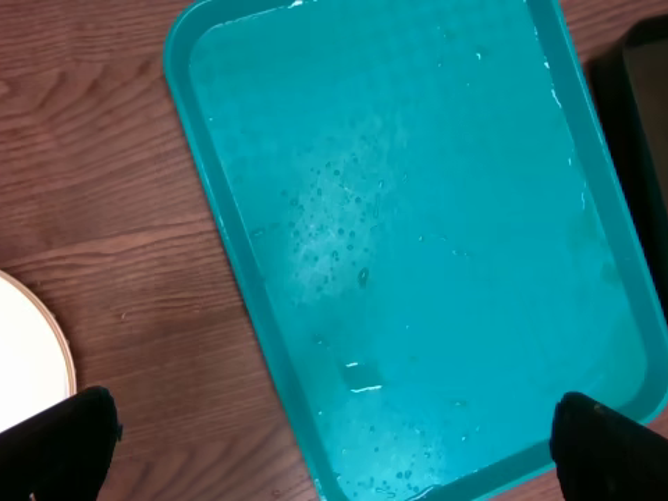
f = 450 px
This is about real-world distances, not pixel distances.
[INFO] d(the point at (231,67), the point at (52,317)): 21 centimetres
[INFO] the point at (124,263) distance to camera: 32 centimetres
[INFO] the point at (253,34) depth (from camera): 33 centimetres
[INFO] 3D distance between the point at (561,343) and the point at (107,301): 35 centimetres
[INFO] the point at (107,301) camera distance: 31 centimetres
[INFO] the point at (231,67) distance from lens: 33 centimetres
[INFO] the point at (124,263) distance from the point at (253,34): 19 centimetres
